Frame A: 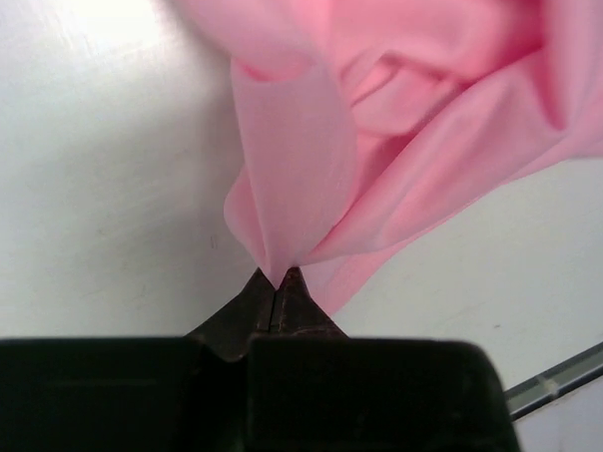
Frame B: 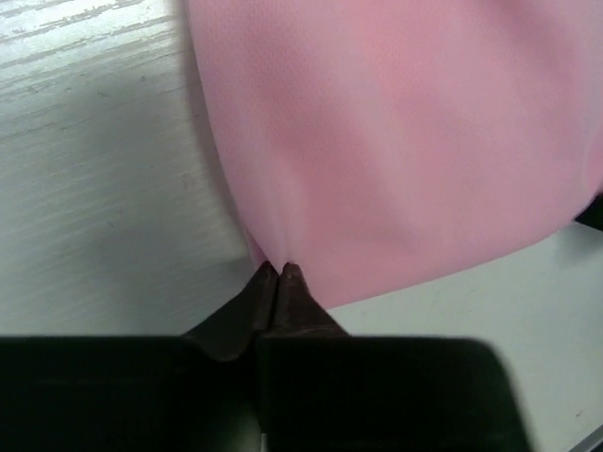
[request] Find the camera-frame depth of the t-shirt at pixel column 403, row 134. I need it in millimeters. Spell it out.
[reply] One hundred fifty-three millimetres.
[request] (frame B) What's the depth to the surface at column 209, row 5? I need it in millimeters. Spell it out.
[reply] One hundred fifteen millimetres.
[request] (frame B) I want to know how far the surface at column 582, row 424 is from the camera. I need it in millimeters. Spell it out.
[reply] Three hundred thirty-nine millimetres.
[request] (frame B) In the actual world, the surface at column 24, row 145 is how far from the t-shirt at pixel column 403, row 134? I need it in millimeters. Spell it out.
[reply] One hundred twenty-seven millimetres.
